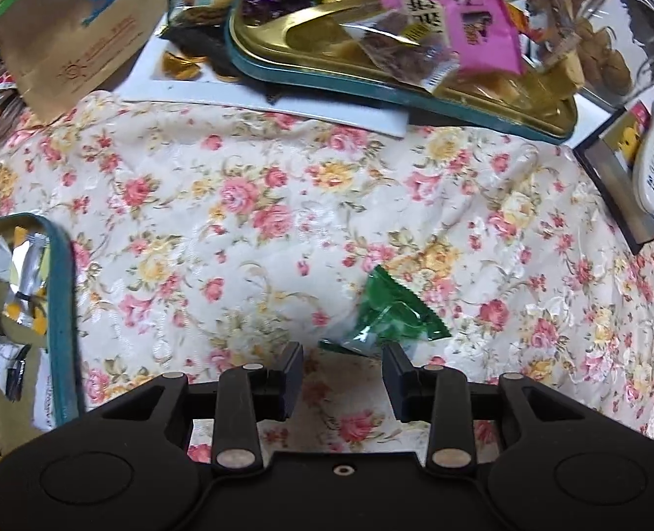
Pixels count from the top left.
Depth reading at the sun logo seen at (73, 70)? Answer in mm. 206
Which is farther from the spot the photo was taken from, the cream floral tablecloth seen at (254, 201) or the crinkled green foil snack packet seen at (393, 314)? cream floral tablecloth
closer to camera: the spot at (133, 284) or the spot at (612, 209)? spot at (133, 284)
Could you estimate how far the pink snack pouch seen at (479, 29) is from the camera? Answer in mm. 204
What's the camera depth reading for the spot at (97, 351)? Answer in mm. 215
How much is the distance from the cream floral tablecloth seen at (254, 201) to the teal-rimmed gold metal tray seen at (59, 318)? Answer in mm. 157
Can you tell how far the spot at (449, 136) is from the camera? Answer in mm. 240
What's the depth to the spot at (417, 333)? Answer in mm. 207
